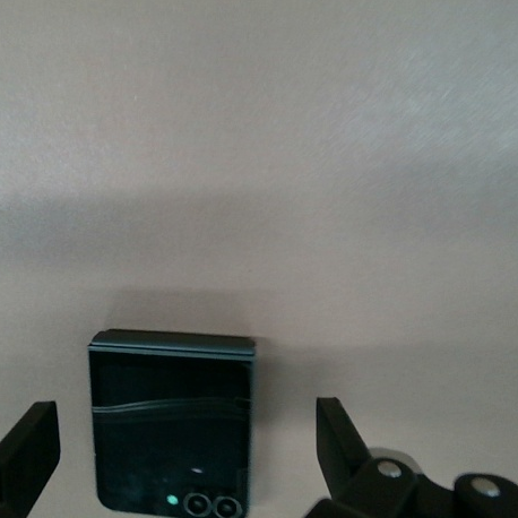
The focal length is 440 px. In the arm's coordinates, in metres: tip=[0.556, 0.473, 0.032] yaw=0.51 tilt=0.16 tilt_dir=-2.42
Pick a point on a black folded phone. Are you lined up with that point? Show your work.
Black folded phone: at (172, 422)
Spot straight below the gripper: (197, 382)
Gap right in the image ≈ -0.012 m
Gap up in the image ≈ -0.020 m
Image right, in the arm's axes = (cos(yaw), sin(yaw)) = (cos(0.51), sin(0.51)) = (0.873, 0.488)
Image up, in the arm's axes = (-sin(yaw), cos(yaw)) = (-0.488, 0.873)
Move = gap right × image right + gap up × image up = -0.012 × (0.873, 0.488) + (-0.020) × (-0.488, 0.873) = (-0.001, -0.023) m
Target = tip + move = (0.556, 0.473) + (-0.001, -0.023) = (0.555, 0.450) m
Length of the move = √((-0.001)² + (-0.023)²) = 0.023 m
Lined up (within 0.02 m)? 0.023 ≥ 0.02, so no
